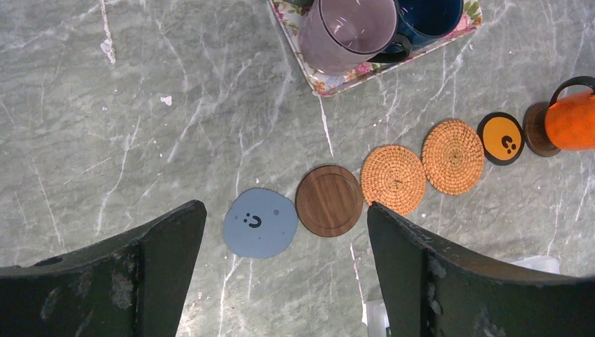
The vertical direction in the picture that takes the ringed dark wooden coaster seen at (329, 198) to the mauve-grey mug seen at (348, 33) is up.
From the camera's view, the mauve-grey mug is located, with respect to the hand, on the right.
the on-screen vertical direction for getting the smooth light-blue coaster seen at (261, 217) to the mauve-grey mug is up
